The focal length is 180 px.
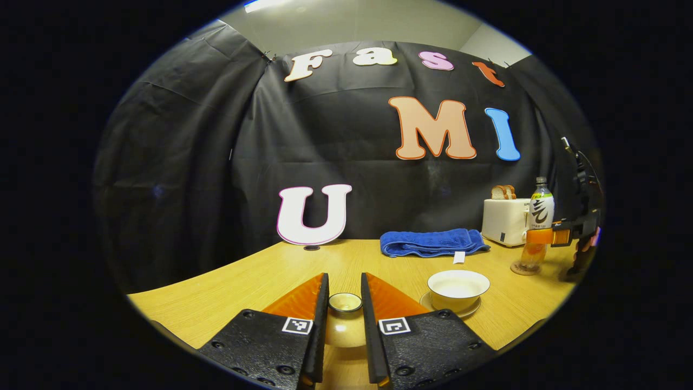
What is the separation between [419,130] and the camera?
2.073 ft

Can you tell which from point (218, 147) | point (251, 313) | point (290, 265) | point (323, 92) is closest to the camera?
point (251, 313)

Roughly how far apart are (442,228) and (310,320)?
715 mm

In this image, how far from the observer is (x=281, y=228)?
1.929 ft

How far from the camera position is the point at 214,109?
473 mm

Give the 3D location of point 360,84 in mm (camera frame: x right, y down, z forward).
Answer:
(66, -613, 678)

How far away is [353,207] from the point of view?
2.341 ft

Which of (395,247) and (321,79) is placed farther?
(321,79)

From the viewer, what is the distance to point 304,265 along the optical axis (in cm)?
38.9

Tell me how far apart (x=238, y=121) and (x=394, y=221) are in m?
0.855

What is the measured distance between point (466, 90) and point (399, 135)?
1.694 ft

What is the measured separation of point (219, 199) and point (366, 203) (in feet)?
1.954

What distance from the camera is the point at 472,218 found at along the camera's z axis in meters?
0.598

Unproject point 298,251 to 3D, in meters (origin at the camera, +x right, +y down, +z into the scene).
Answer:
(-0.154, 0.198, 0.503)

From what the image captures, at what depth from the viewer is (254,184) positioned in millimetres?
640

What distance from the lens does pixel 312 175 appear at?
72.0 cm

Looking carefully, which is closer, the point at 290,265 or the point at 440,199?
the point at 290,265

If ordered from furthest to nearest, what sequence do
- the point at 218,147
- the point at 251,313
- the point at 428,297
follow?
the point at 218,147, the point at 428,297, the point at 251,313

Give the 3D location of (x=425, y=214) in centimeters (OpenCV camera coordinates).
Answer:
(32.5, 8.6, 66.0)

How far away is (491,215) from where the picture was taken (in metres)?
0.460

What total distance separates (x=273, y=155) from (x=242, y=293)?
2.075 ft

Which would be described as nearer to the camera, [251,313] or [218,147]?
[251,313]

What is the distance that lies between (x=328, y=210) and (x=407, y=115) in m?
0.569
